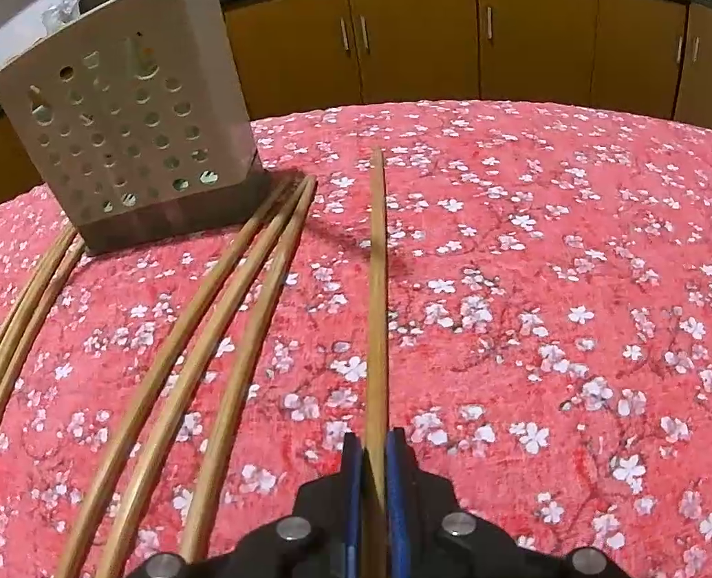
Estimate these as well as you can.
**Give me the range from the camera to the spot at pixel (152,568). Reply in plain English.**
Relative to the camera, the spot at pixel (152,568) sits at a depth of 56 millimetres.

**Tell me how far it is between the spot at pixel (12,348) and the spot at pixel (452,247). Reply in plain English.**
The direct distance between the spot at pixel (12,348) and the spot at pixel (452,247) works out to 253 millimetres.

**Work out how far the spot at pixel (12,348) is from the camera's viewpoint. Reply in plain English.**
The distance from the camera to the spot at pixel (12,348) is 188 millimetres.

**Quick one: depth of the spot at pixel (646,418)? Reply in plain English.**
Relative to the camera, the spot at pixel (646,418) sits at a depth of 114 millimetres.

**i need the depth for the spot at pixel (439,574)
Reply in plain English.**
The estimated depth of the spot at pixel (439,574) from the camera is 60 millimetres.

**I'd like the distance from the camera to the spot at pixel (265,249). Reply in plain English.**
Relative to the camera, the spot at pixel (265,249) sits at a depth of 204 millimetres.

